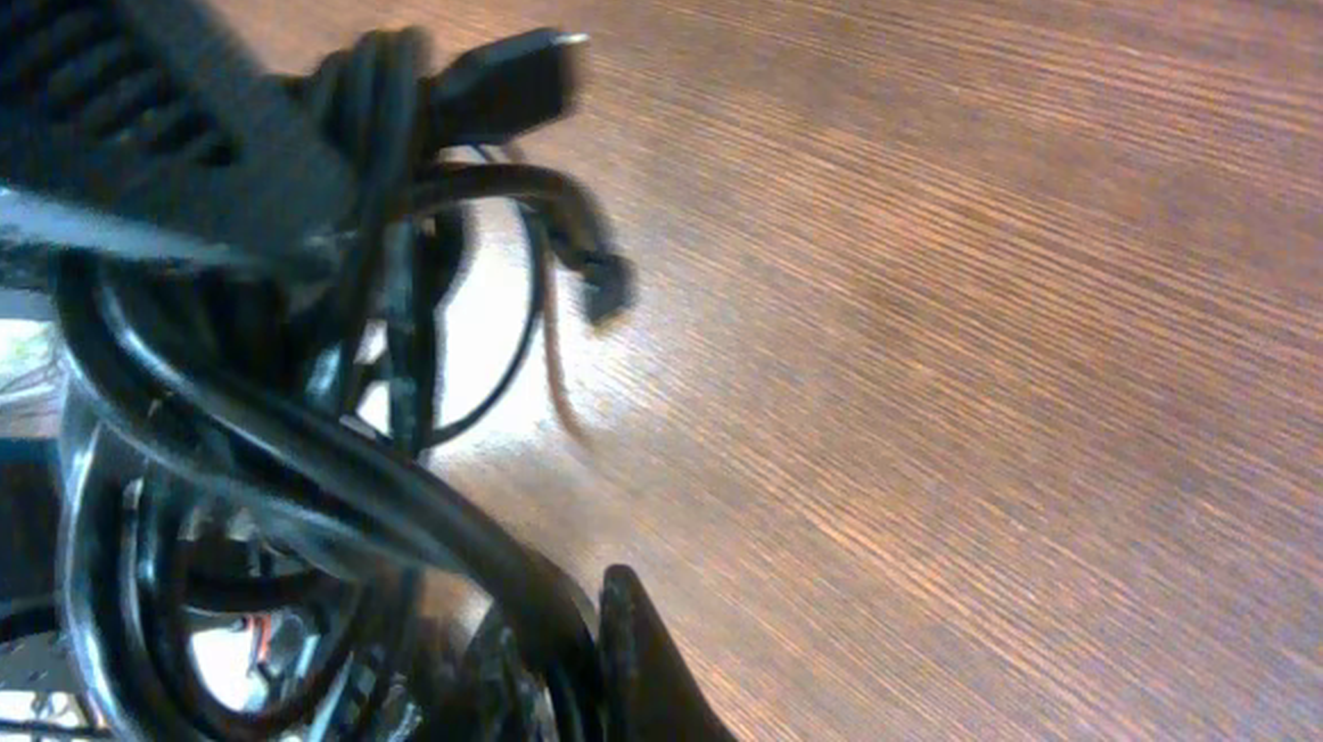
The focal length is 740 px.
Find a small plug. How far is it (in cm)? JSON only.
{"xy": [499, 94], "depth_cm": 12.2}
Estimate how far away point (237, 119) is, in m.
0.085
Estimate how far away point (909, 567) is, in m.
0.214
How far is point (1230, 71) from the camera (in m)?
0.180
